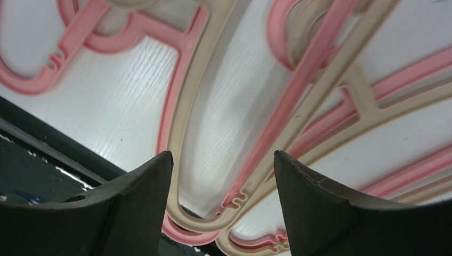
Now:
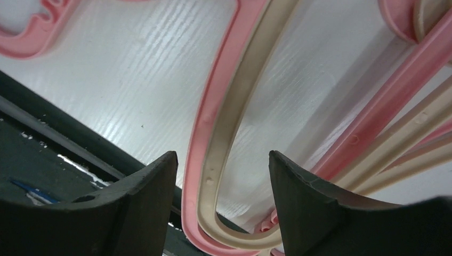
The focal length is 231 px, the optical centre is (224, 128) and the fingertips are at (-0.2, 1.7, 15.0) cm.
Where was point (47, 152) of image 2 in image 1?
[47, 166]
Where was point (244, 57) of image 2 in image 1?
[185, 87]
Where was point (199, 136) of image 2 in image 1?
[162, 145]
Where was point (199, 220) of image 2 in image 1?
[167, 210]
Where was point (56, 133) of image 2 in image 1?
[54, 150]
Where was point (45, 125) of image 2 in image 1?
[45, 145]
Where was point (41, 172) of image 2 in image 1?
[41, 182]
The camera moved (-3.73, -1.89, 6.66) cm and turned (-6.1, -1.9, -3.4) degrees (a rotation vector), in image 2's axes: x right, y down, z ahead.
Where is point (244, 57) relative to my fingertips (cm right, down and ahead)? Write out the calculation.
Match in image 1: (185, 87)
Lens distortion: small
Without the rotation = (185, 87) rotated by (6.1, 1.9, 3.4) degrees = (195, 59)
Shift in x = 195 − 244 = -49 px
Pixels from centre = 195 − 224 = -29 px
Depth = (focal length × move right − pixels from centre × move ahead) / shift = (231 × (-3.73) − (-29) × 6.66) / (-49) = (-861.63 − (-193.14)) / (-49) = -668.49 / (-49) = 13.6 cm
Right of the camera = (x − centre x) × depth / focal length = (244 − 224) × 13.6 / 231 = 1.2 cm
Down from the camera = (y − centre y) × depth / focal length = (57 − 128) × 13.6 / 231 = -4.2 cm
Offset = (right, down, depth) − fingertips = (1.2, -4.2, 13.6) − (-0.2, 1.7, 15.0) = (1.4, -5.9, -1.4) cm
If I closed now, would that point be between the fingertips? no
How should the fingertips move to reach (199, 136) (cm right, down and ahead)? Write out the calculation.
Match in image 1: (162, 145)
Lens distortion: small
Without the rotation = (162, 145) rotated by (6.1, 1.9, 3.4) degrees = (170, 117)
Shift in x = 170 − 199 = -29 px
Pixels from centre = 170 − 224 = -54 px
Depth = (focal length × move right − pixels from centre × move ahead) / shift = (231 × (-3.73) − (-54) × 6.66) / (-29) = (-861.63 − (-359.64)) / (-29) = -501.99 / (-29) = 17.3 cm
Right of the camera = (x − centre x) × depth / focal length = (199 − 224) × 17.3 / 231 = -1.9 cm
Down from the camera = (y − centre y) × depth / focal length = (136 − 128) × 17.3 / 231 = 0.6 cm
Offset = (right, down, depth) − fingertips = (-1.9, 0.6, 17.3) − (-0.2, 1.7, 15.0) = (-1.7, -1.1, 2.3) cm
If I closed now, would that point be between the fingertips? no
